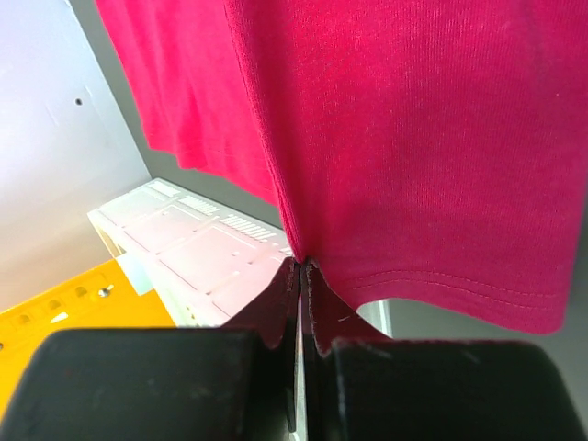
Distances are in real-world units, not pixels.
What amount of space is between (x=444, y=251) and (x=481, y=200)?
31mm

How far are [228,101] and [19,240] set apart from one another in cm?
31.1

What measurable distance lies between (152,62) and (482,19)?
0.815 feet

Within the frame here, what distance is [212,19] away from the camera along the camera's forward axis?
20.4 cm

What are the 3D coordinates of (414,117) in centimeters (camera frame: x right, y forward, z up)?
(4.5, 13.7, 4.0)

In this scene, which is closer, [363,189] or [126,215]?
[363,189]

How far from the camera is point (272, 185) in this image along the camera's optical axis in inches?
9.65

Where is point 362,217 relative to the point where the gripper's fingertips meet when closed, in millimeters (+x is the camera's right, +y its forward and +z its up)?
(28, 16, 21)

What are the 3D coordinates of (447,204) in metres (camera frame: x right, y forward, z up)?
(0.062, 0.148, 0.007)

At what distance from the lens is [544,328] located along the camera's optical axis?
150 mm

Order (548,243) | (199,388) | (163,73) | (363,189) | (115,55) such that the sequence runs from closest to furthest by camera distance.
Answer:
(199,388), (548,243), (363,189), (163,73), (115,55)

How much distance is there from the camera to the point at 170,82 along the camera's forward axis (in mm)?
271

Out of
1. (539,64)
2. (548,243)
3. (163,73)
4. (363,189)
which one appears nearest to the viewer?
(539,64)

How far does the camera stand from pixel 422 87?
130mm

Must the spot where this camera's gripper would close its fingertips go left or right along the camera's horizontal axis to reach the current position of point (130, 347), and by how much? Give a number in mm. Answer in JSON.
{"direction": "left", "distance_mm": 17}

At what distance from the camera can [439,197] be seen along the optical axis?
0.486 feet

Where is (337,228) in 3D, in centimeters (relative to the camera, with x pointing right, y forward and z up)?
(1.8, 16.7, -0.3)

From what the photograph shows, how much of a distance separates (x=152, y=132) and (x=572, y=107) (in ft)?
1.067

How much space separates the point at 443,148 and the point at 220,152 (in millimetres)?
180

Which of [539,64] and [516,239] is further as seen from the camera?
[516,239]

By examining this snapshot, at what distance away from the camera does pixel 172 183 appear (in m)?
0.410

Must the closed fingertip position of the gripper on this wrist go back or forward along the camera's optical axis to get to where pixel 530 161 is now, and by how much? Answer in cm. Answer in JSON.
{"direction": "back", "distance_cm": 2.6}

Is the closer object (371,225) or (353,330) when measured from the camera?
(353,330)

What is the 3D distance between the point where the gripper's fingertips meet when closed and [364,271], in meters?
0.044

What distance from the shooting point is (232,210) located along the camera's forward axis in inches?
12.58

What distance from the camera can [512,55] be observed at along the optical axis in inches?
4.33

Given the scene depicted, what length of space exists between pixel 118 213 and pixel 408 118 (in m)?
0.329
